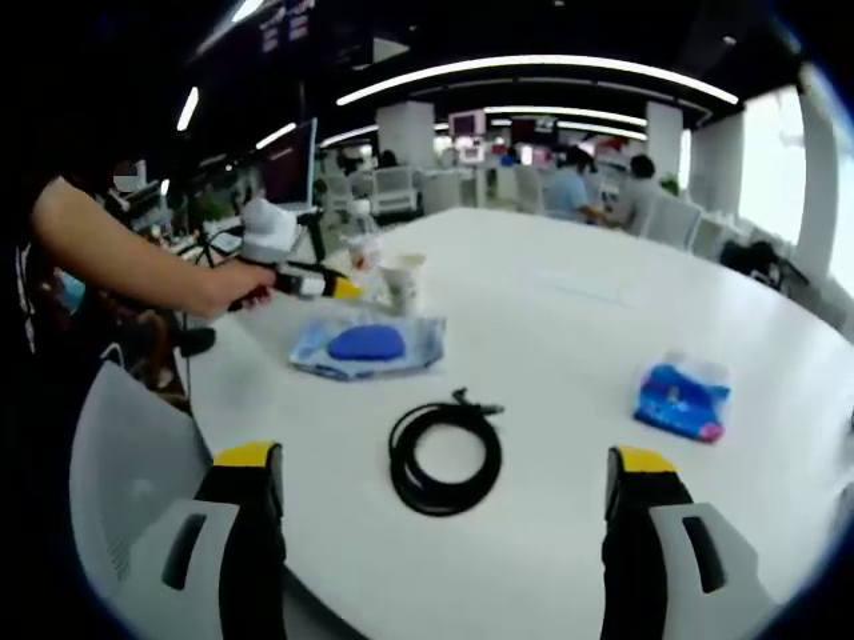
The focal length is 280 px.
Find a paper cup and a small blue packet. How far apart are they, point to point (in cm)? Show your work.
Paper cup: pixel (402, 290), depth ≈ 42.6 cm
Small blue packet: pixel (669, 392), depth ≈ 24.4 cm
Offset across the image ≈ 35.3 cm
Depth offset = 42.6 - 24.4 = 18.2 cm
Distance = √(offset across the image² + depth offset²) = √(35.3² + 18.2²) = 39.7 cm
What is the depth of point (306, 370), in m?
0.351
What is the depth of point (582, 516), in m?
0.174
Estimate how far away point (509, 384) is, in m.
0.314
